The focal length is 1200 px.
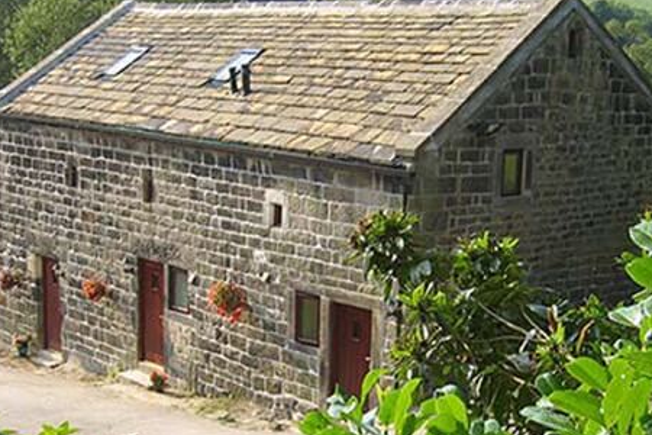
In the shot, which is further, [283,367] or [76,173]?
[76,173]

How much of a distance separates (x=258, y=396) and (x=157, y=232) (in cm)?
336

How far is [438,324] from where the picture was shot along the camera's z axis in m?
6.86

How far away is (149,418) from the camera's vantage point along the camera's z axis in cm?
1808

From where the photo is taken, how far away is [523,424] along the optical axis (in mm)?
5661

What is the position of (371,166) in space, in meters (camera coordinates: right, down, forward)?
(0.60, -0.67, 15.63)

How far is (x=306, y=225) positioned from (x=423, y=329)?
10019 mm

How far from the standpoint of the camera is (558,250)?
1782cm

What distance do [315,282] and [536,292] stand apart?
385 inches

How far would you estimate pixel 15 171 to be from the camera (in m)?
22.5

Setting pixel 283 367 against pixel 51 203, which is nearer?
pixel 283 367

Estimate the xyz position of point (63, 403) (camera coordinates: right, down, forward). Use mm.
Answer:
(-4191, 2968, 19015)

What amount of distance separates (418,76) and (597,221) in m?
3.72

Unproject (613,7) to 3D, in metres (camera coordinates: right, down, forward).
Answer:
(18.43, -13.43, 77.01)

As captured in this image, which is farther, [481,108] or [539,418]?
[481,108]

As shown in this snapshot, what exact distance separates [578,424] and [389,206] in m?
13.6

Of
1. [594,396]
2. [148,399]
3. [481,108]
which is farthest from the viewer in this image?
[148,399]

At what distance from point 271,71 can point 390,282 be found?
12.1 metres

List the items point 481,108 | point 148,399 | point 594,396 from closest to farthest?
point 594,396 < point 481,108 < point 148,399

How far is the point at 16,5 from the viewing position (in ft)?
124

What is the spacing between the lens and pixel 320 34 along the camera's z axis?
64.7 ft

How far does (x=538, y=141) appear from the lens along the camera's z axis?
17112mm

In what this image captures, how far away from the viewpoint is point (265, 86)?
18.8 m
